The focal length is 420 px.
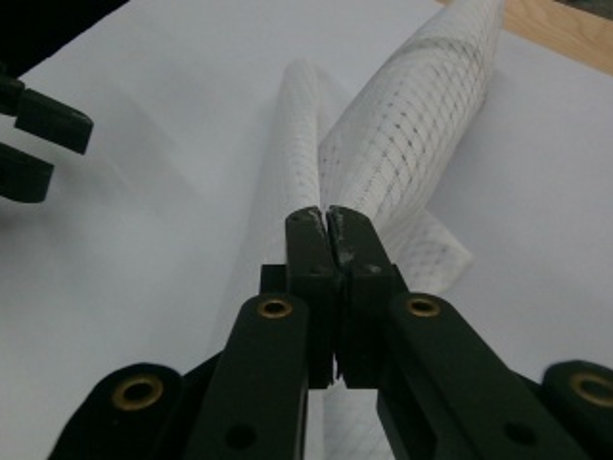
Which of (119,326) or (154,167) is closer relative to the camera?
(119,326)

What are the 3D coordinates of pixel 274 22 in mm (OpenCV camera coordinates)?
(-26, -172, 344)

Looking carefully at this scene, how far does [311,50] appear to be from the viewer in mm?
315

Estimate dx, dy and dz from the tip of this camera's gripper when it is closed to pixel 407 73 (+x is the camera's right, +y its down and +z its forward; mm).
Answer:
(40, -79, 81)

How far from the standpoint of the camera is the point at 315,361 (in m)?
0.077

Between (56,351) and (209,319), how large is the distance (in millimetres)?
91

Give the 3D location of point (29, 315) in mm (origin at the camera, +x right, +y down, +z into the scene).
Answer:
(-166, 51, 246)

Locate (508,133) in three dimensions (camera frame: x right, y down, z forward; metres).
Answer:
(0.117, -0.056, 0.242)

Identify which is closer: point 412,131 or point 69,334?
point 412,131

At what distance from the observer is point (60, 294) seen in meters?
0.249

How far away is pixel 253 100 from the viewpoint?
0.300 m

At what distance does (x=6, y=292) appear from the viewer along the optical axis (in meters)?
0.259

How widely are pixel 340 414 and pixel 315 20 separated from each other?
293 mm

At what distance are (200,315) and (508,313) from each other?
0.505 feet

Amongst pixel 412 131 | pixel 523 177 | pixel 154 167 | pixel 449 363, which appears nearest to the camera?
pixel 449 363

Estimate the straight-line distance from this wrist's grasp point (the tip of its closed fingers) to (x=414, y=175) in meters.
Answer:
0.082

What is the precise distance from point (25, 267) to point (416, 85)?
26.0 centimetres

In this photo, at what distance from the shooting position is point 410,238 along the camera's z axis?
0.216 meters

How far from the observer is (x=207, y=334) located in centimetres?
21.7

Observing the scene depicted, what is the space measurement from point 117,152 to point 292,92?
13.5cm

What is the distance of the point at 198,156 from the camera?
284mm

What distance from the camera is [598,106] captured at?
238 mm

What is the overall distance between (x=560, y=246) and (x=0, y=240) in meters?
0.345

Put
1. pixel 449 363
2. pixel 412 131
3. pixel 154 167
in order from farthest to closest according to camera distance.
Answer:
1. pixel 154 167
2. pixel 412 131
3. pixel 449 363

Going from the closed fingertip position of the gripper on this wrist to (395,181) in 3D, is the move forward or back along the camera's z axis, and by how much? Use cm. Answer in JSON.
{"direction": "forward", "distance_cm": 6.1}

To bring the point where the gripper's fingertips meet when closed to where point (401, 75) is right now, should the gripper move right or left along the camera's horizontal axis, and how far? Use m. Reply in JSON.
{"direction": "right", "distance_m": 0.037}

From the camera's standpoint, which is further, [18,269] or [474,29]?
[18,269]
